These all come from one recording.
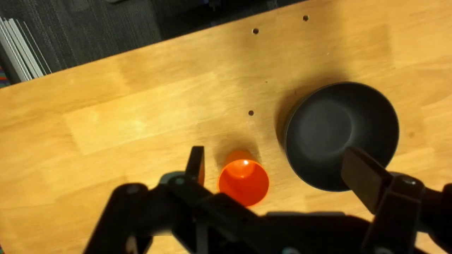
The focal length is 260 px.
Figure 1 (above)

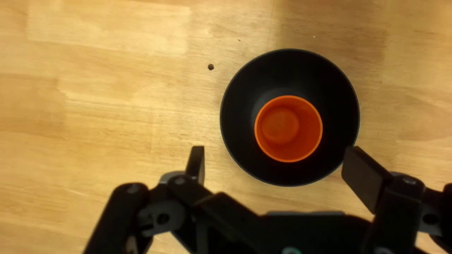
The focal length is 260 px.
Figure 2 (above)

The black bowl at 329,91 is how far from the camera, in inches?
14.0 in.
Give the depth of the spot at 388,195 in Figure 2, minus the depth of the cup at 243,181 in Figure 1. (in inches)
-14.6 in.
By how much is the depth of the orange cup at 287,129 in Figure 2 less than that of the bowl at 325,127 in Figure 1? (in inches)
2.6 in.
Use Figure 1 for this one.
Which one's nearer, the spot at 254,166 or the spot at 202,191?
The spot at 202,191.
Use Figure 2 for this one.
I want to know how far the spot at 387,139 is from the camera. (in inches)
15.1 in.
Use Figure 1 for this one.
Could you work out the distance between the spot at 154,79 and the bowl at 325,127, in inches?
12.0 in.
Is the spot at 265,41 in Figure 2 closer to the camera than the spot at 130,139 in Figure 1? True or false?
True.
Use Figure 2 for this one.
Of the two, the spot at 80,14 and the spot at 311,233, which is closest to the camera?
The spot at 311,233.
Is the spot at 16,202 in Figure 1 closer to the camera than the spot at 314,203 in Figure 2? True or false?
False.
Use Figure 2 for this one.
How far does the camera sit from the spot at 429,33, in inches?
14.6 in.
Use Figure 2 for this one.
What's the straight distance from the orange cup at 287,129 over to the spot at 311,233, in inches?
12.1 in.
